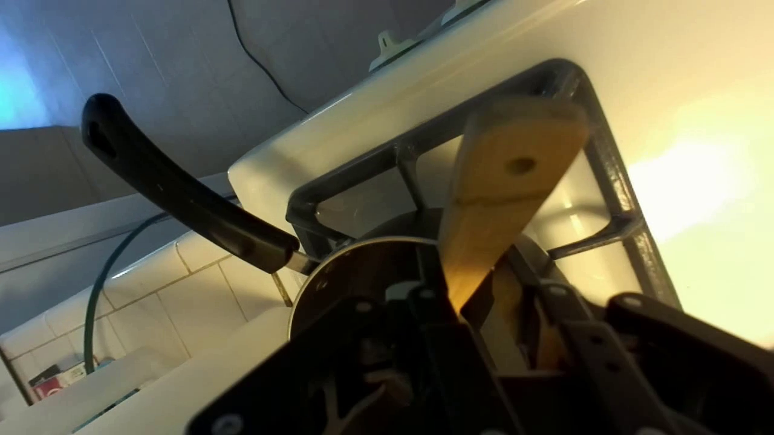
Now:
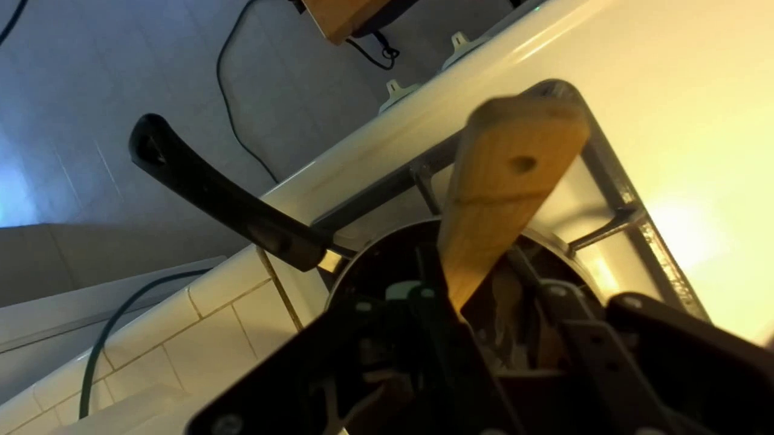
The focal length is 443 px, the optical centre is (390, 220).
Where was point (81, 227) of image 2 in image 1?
hidden
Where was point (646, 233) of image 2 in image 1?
[640, 243]
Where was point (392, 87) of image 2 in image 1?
[383, 42]
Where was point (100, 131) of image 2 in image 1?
[101, 29]
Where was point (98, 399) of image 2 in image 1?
[102, 333]
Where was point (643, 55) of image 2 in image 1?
[671, 38]
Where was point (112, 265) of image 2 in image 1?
hidden
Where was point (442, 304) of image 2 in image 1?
on the gripper
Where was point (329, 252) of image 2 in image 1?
[295, 255]
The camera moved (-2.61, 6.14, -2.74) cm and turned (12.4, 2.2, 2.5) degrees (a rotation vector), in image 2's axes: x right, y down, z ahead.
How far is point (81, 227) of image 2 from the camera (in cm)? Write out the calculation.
Same point in image 1: hidden, so can't triangulate
Depth ≈ 203.9 cm
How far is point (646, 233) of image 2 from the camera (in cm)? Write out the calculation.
Same point in image 1: (640, 243)
Lens distortion: small
Without the rotation = (640, 243) rotated by (-12.4, -2.2, -2.5) degrees = (629, 329)
Shift in y = 329 - 233 = 96 px
Pixels from centre = 329 - 220 = 109 px
Depth = (focal length × move down - pixels from centre × move ahead) / shift = (443 × 6.14 - 109 × (-2.74)) / 96 = (2720.02 - (-298.66)) / 96 = 3018.68 / 96 = 31.4 cm
